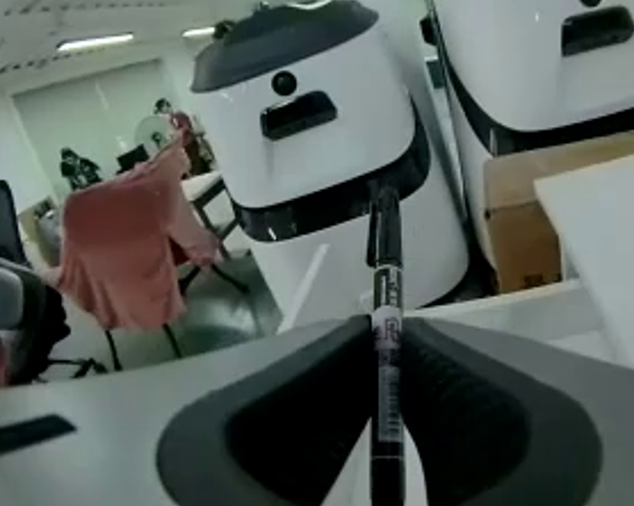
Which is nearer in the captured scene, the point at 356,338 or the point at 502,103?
the point at 356,338

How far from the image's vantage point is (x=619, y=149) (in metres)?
0.372

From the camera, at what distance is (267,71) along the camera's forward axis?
0.655 metres

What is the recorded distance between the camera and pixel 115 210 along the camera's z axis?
3.740 ft

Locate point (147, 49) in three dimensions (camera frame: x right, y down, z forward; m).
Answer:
(-2.532, -2.685, 4.103)

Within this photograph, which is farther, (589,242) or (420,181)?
(420,181)

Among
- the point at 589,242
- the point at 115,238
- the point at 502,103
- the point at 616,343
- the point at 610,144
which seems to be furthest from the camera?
the point at 115,238

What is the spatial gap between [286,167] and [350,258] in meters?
0.281

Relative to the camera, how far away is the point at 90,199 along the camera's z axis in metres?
1.057

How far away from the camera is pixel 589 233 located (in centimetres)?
21.3

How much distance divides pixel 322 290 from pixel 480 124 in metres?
0.556

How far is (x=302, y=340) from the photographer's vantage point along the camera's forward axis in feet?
0.343

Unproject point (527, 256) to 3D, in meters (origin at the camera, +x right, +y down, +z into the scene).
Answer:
(0.314, 0.019, 0.462)

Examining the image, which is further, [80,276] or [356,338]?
[80,276]

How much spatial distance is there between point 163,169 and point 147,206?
0.558 ft

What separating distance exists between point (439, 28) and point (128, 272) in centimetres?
132.2

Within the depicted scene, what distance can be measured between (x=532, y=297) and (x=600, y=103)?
0.491 m

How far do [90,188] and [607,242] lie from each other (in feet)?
4.307

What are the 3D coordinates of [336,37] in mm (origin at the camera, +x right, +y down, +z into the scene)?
(28, -454, 629)

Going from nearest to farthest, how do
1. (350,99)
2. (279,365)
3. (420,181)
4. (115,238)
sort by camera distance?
(279,365), (350,99), (420,181), (115,238)

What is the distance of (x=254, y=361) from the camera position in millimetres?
92

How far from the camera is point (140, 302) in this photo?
4.357ft

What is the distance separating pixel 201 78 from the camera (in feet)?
2.360
